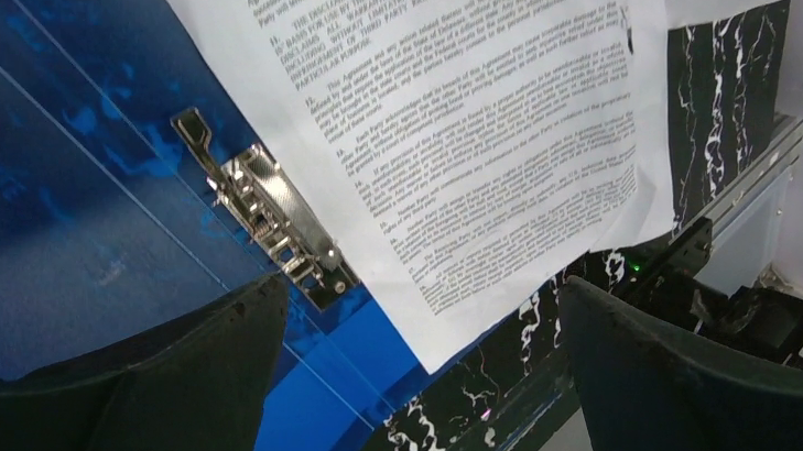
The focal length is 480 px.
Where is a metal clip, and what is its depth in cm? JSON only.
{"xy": [257, 194], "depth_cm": 21.9}
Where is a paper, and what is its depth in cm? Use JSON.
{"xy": [445, 84], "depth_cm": 25.3}
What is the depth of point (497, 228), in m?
0.323
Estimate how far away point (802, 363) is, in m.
0.367
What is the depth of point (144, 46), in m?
0.174
